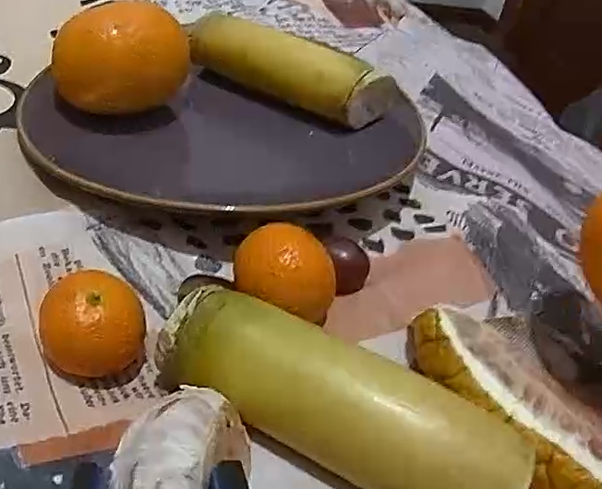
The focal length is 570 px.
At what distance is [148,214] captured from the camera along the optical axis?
21.6 centimetres

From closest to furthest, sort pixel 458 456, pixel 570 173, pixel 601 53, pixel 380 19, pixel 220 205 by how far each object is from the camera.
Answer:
pixel 458 456 < pixel 220 205 < pixel 570 173 < pixel 380 19 < pixel 601 53

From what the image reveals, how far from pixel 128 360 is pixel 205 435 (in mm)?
66

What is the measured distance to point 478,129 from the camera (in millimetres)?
338

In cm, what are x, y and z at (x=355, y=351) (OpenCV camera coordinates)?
(1.6, 3.0, 15.9)

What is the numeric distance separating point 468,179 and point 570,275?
7.2 centimetres

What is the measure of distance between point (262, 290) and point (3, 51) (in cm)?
25.8

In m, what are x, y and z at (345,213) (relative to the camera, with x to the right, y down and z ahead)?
(0.020, -0.014, 0.247)

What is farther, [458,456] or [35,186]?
[35,186]

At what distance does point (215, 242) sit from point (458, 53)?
0.31 m

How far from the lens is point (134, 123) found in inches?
10.26

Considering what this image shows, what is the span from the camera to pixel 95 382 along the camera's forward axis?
6.36 inches

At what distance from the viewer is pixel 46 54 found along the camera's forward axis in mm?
315

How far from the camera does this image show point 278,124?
28.0 cm

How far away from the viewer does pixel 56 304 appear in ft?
0.50

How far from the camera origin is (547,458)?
0.15 meters

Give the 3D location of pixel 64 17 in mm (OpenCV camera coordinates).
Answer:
(-157, -168, 358)

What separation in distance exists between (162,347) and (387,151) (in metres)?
0.15

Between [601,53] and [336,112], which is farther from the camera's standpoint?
[601,53]

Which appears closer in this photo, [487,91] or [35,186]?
[35,186]

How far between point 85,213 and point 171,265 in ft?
0.13

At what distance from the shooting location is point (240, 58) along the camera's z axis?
28.7 cm

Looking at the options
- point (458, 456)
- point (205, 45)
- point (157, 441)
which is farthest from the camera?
point (205, 45)
